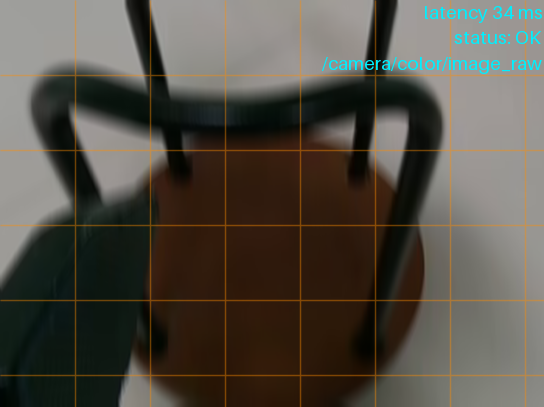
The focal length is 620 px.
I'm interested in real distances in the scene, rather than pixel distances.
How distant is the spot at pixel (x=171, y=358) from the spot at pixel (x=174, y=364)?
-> 0.2 cm.
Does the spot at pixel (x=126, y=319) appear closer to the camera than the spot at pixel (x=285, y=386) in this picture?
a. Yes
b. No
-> a
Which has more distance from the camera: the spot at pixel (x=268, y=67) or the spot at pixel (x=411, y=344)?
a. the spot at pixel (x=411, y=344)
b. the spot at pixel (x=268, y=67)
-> b
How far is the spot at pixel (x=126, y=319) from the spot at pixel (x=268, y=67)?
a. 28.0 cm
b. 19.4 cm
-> b
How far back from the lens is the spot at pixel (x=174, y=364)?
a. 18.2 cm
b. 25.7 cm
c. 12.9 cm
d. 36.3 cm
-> a
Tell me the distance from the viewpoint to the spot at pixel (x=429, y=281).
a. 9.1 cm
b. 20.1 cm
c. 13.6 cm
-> b
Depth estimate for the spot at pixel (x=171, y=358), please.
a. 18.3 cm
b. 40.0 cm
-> a
